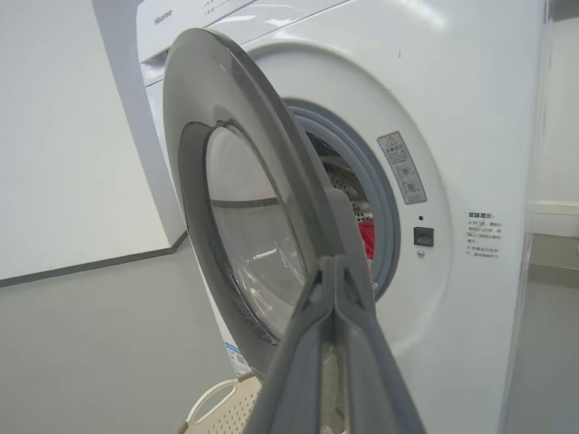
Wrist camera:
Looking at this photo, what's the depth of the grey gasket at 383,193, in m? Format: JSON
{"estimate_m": 0.326}
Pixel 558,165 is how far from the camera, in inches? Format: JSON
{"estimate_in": 30.4}
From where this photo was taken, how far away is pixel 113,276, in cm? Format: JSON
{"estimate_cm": 159.5}
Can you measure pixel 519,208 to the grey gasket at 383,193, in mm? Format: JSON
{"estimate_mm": 132}
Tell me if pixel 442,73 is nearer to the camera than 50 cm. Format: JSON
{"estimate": true}
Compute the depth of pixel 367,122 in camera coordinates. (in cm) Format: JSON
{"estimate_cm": 31.1}
